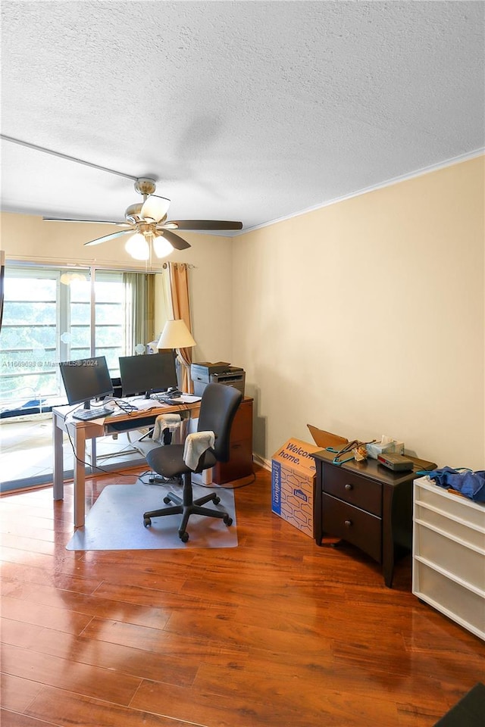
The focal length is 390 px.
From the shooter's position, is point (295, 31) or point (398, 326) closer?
point (295, 31)

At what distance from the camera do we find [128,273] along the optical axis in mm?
4137

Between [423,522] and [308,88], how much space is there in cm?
226

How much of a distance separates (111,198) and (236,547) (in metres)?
2.89

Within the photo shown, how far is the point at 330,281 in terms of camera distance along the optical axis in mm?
3309

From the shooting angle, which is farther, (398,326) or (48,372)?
(48,372)

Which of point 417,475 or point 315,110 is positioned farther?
point 417,475

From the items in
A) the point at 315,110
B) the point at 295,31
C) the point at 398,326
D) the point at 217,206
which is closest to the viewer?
the point at 295,31

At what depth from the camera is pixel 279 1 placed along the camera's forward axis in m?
1.22

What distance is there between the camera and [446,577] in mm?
2041

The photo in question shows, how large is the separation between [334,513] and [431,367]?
1181 millimetres

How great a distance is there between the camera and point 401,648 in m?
1.87

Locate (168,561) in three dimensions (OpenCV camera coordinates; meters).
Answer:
(-0.49, 1.31, 2.55)

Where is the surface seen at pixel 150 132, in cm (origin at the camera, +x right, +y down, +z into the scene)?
(-49, -122, 204)

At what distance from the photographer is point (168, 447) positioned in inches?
126

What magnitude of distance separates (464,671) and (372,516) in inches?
31.5

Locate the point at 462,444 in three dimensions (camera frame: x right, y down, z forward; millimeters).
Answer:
(1372, 503, 2406)

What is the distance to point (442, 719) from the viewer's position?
0.83m

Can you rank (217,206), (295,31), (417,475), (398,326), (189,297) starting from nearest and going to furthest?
(295,31) → (417,475) → (398,326) → (217,206) → (189,297)

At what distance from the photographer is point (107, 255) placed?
3971 mm

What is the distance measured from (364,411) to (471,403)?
84 cm

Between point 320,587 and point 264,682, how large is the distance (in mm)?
730

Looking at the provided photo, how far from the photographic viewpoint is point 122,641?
1.90 meters
